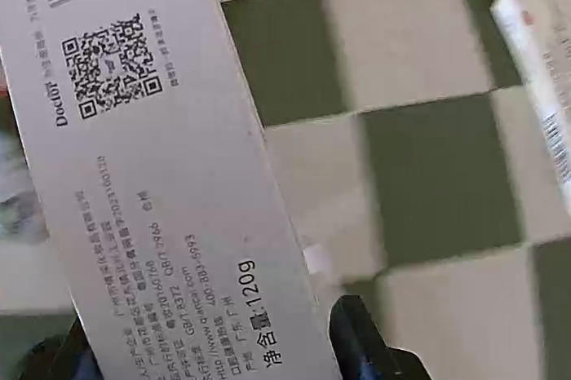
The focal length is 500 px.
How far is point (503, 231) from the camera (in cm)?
21.9
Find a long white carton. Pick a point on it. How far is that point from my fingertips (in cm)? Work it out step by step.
Where the fingertips would meet: pixel (229, 310), depth ≈ 12.9 cm
Long white carton: pixel (175, 241), depth ≈ 9.8 cm
Ahead = object depth - fingertip depth = 9.8 - 12.9 = -3.1 cm
Right of the fingertips ≈ -1.1 cm
Down from the fingertips ≈ -2.3 cm
Total distance = sqrt(ahead^2 + right^2 + down^2) = sqrt((-3.1)^2 + (-1.1)^2 + (-2.3)^2) = 4.0 cm
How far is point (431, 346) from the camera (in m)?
0.214
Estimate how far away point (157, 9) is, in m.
0.098
